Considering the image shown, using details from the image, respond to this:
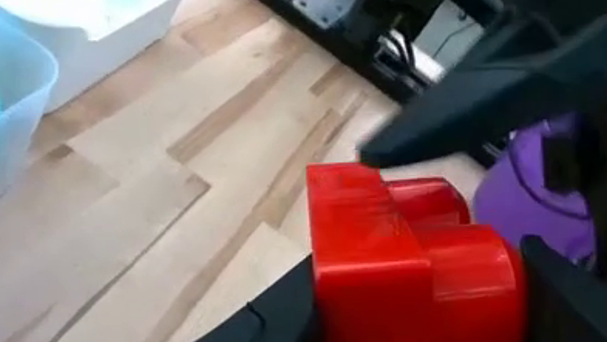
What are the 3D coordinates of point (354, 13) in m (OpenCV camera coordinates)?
(0.060, -0.180, 0.571)

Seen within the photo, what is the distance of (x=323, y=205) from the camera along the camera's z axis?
101 millimetres

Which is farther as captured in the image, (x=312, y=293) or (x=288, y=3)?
(x=288, y=3)

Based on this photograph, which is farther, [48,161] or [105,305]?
[48,161]

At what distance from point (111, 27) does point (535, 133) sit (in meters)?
0.340

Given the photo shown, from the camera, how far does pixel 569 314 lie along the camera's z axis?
0.067 meters

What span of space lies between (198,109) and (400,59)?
29.1cm

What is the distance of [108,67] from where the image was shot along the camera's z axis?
0.391 metres

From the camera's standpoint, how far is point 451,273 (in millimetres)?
83

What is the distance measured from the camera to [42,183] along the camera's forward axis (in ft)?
1.047

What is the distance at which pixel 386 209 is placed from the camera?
0.094 metres

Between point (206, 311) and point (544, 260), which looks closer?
point (544, 260)

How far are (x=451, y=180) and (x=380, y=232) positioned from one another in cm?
47.2

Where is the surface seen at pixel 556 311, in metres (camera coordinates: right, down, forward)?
(0.038, 0.021, 0.071)

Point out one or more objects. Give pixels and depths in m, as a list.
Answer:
- small red plastic block (406, 296): 0.076 m

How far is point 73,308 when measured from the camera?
0.914 feet

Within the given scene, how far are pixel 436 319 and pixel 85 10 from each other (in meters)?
0.375

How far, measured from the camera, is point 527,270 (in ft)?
0.280
